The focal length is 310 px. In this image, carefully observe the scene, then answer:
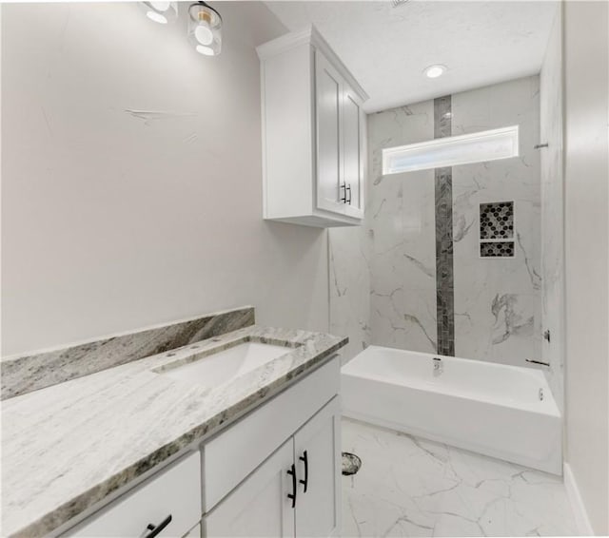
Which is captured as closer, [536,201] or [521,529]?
[521,529]

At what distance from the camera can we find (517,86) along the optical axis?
2.49 meters

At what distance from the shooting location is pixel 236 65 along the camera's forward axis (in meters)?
1.55

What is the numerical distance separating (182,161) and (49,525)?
3.86ft

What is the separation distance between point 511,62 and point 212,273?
259 cm

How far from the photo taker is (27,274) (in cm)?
86

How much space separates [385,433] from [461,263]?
5.13 ft

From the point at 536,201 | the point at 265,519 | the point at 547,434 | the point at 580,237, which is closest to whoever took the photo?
the point at 265,519

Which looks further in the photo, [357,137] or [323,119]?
[357,137]

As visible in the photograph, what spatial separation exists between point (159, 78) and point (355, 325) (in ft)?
7.65

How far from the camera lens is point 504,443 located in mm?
1923

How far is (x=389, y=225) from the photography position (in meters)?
3.08

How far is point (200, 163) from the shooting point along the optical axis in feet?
4.45

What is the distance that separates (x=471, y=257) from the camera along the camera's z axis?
8.90 feet

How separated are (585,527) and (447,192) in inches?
91.4

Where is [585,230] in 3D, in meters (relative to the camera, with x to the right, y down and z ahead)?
(1.21, -0.17, 1.33)

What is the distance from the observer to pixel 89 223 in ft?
3.26

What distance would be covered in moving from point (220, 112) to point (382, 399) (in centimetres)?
213

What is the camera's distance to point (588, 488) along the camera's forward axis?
4.45 ft

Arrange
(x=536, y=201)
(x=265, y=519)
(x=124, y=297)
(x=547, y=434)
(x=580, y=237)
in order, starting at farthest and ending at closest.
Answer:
(x=536, y=201) > (x=547, y=434) > (x=580, y=237) > (x=124, y=297) > (x=265, y=519)

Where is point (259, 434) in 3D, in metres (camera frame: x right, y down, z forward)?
(-0.12, 0.46, 0.85)

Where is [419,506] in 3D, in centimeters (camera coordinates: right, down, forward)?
(59, 123, 161)

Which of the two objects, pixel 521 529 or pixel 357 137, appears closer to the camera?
pixel 521 529
